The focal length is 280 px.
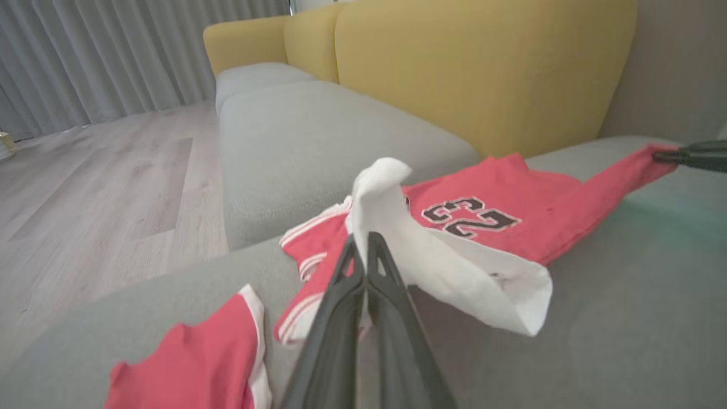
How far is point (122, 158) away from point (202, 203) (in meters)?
1.098

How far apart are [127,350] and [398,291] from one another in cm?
29.6

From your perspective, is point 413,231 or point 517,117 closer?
point 413,231

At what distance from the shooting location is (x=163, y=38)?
265.5 centimetres

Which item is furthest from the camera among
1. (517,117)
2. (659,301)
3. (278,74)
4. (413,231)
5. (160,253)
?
(278,74)

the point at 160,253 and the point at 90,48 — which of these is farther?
the point at 90,48

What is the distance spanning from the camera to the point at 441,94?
0.748 meters

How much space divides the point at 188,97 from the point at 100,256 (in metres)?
2.683

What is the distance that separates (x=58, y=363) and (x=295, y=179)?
385 millimetres

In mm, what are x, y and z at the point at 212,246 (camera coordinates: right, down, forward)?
(-520, 101, 946)

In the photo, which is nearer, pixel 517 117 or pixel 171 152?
pixel 517 117

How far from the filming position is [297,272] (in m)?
0.296

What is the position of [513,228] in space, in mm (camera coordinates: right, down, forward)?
(162, 12, 298)

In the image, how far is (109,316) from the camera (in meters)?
0.284

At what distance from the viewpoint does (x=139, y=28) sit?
8.304 feet

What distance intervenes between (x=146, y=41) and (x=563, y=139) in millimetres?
3598

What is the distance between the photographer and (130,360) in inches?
9.19

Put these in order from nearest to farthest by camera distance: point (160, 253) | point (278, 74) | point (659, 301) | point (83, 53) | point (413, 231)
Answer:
point (413, 231)
point (659, 301)
point (160, 253)
point (278, 74)
point (83, 53)

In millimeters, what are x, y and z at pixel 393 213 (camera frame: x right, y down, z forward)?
(12, -1, 117)

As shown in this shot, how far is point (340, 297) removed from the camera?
0.246 ft

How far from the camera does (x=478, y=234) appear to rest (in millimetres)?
301

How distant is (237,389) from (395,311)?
17.0 centimetres

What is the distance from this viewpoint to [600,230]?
0.292m
